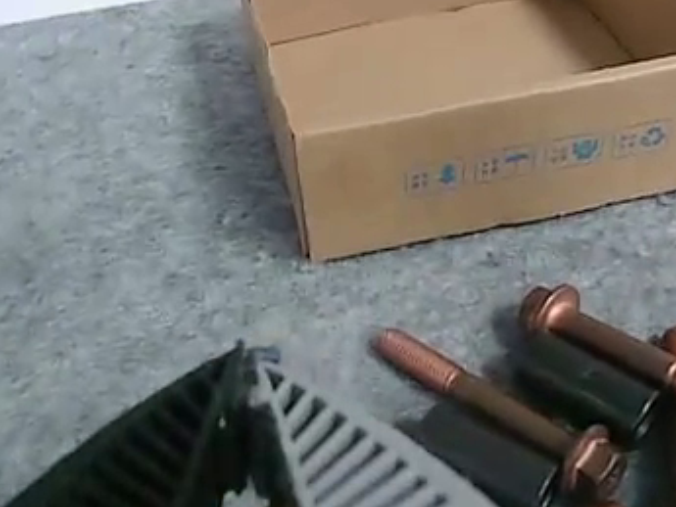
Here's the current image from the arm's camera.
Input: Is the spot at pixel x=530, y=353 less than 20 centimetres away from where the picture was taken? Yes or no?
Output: No.
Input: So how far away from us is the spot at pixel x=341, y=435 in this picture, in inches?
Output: 4.4 inches.
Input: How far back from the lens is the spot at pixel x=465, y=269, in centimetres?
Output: 28.2 centimetres.
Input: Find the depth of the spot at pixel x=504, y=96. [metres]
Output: 0.255 metres.
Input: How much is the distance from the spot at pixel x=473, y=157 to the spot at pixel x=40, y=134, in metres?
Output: 0.191 metres.
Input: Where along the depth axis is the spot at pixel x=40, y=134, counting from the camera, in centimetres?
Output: 36.1 centimetres.
